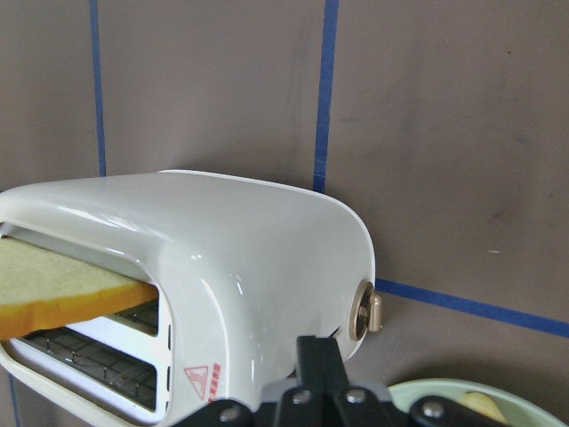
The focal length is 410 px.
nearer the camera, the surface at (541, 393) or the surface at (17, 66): the surface at (541, 393)
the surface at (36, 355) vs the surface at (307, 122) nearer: the surface at (36, 355)
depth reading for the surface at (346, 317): 0.247 m
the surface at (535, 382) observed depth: 0.271 m
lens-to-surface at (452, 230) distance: 0.278 m
